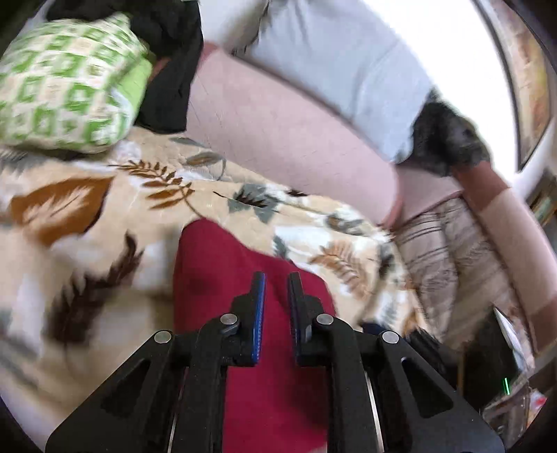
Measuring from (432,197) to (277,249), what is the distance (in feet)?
2.19

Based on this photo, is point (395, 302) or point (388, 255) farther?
point (388, 255)

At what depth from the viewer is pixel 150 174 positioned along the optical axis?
0.28m

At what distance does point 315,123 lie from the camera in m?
0.43

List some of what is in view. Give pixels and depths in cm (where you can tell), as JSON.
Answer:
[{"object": "leaf-patterned blanket", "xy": [87, 223]}, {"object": "dark red folded cloth", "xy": [226, 279]}, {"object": "black garment", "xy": [174, 63], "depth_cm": 27.0}, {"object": "grey cushion", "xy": [348, 59], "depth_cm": 39.4}, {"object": "pink bolster", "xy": [279, 139], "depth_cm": 39.7}, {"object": "striped cushion", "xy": [453, 251], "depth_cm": 54.5}]

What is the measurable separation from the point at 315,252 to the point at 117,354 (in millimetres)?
351

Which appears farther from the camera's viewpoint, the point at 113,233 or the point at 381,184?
the point at 381,184

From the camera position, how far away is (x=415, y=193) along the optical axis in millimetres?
683

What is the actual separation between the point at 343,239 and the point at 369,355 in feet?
1.29

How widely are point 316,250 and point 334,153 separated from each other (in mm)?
229

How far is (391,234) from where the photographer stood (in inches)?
26.39

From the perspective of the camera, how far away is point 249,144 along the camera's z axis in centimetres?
38.0

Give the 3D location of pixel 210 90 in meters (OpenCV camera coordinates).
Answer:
(-0.115, -0.245, 0.314)

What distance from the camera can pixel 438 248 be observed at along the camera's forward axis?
0.57m

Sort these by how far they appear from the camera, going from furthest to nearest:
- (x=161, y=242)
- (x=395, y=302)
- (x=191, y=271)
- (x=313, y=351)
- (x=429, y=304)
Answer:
(x=429, y=304), (x=395, y=302), (x=161, y=242), (x=191, y=271), (x=313, y=351)

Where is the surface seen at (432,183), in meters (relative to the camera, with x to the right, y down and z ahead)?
(0.606, -0.171, 0.654)

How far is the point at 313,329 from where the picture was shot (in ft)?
0.26

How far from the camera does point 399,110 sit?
51.8 centimetres
